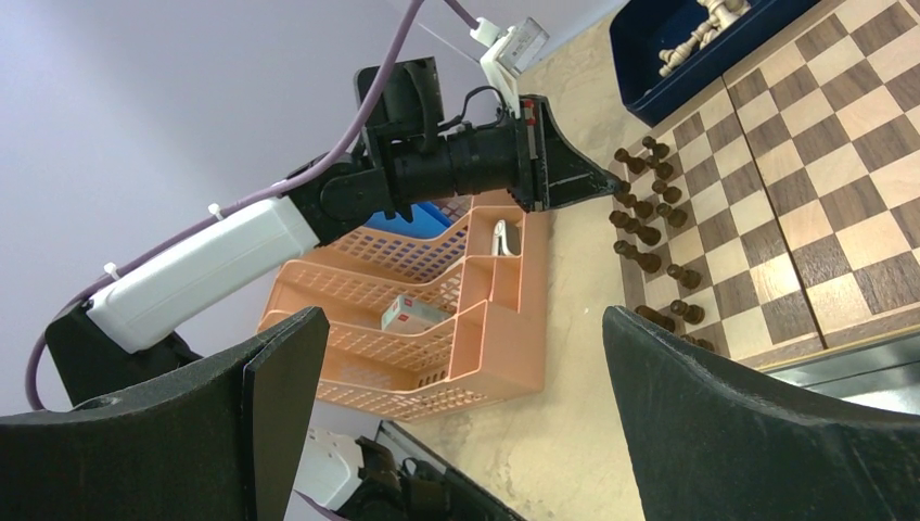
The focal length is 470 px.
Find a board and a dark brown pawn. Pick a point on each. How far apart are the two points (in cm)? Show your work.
Board: at (826, 94), depth ≈ 34.5 cm
Dark brown pawn: at (685, 276), depth ≈ 38.2 cm
Difference in the image plane ≈ 16.2 cm
Depth difference = 38.2 - 34.5 = 3.7 cm
Total distance = sqrt(difference in the image plane^2 + depth difference^2) = sqrt(16.2^2 + 3.7^2) = 16.6 cm
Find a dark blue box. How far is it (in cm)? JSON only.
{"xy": [653, 26], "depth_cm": 58.1}
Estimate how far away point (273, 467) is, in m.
0.109
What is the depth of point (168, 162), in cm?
71.5
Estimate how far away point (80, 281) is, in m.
0.656
